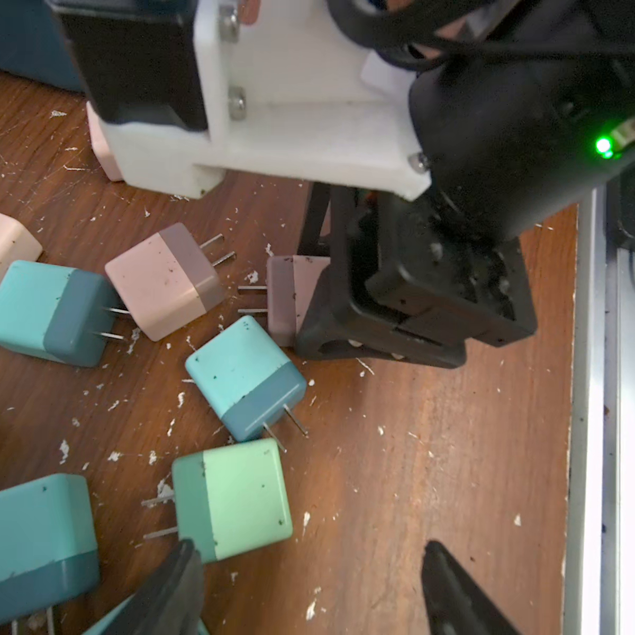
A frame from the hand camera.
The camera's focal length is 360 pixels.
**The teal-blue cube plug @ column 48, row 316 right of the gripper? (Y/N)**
N

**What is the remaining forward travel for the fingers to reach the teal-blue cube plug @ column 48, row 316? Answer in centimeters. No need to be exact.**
Something like 9 cm.

